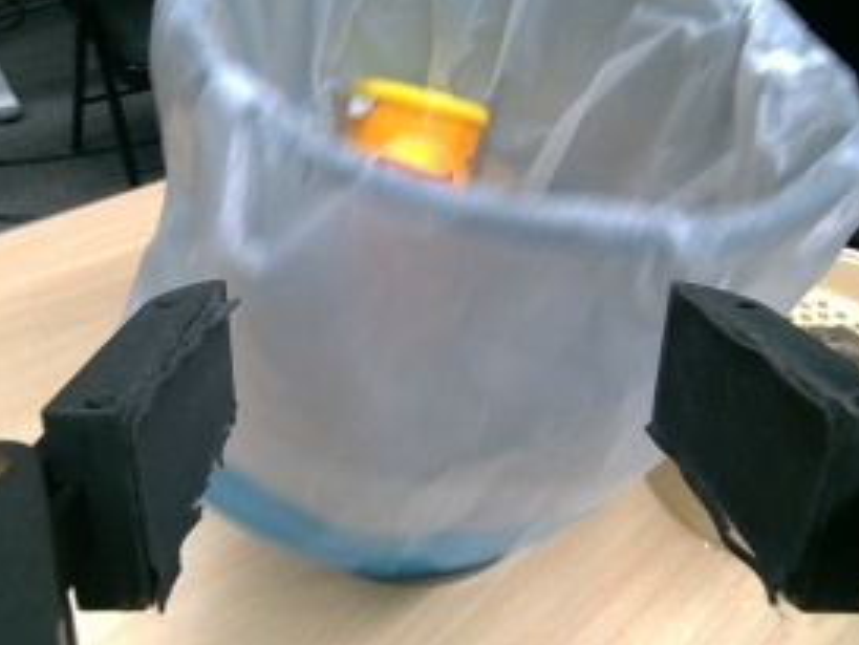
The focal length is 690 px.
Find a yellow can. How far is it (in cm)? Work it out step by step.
Position in the image: (416, 127)
Endpoints: (347, 105), (473, 147)
Apparent span = √((473 - 347)² + (147 - 105)²) = 133 px
Real span ≈ 6.3 cm
Depth = focal length × real span / apparent span = 690 × 6.3 / 133 = 32.7 cm
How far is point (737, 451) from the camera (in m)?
0.084
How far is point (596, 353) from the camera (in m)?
0.185
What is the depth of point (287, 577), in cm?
36.1
